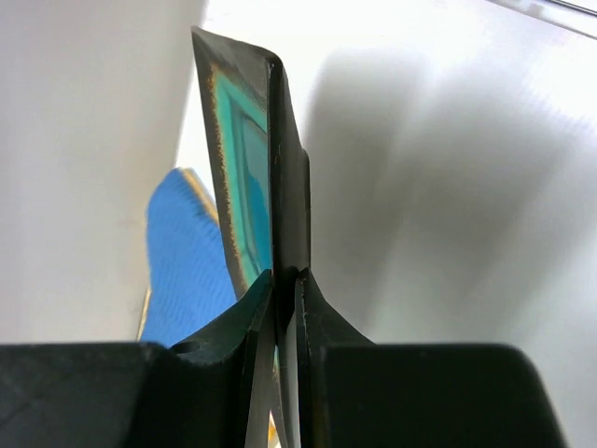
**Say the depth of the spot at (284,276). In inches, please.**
~5.0 in.

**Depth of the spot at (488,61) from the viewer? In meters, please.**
~0.205 m.

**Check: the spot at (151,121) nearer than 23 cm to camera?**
No.

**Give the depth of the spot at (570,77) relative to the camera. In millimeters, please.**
~176 mm.

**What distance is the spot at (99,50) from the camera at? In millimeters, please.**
~469 mm.

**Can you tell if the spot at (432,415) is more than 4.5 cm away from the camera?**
No.

